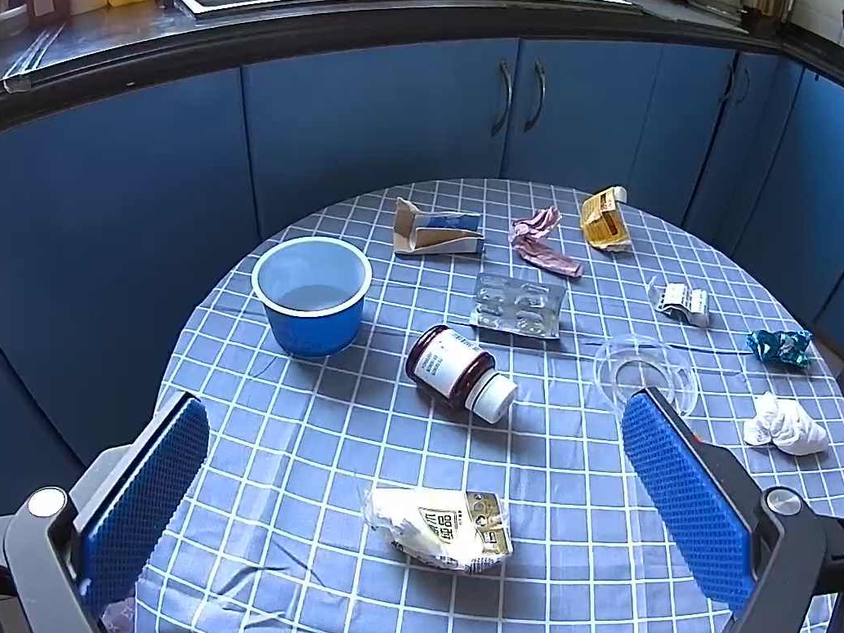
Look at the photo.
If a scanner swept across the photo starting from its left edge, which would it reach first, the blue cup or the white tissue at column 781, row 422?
The blue cup.
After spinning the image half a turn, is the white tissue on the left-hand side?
Yes.
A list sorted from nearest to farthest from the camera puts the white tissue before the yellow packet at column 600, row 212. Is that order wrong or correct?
Correct.
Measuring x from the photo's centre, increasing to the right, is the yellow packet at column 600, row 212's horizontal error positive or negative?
Positive.
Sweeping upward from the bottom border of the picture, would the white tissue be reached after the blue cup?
No.
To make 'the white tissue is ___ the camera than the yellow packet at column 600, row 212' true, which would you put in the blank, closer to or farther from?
Closer to.
